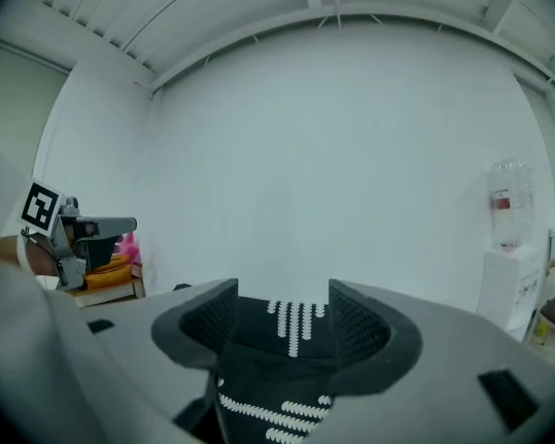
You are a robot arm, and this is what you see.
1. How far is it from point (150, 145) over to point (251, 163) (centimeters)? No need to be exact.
131 cm
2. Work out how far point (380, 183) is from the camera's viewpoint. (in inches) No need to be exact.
27 in
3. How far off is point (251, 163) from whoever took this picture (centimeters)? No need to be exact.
90 cm
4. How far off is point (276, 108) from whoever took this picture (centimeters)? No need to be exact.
84 cm
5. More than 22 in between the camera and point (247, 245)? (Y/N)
Y
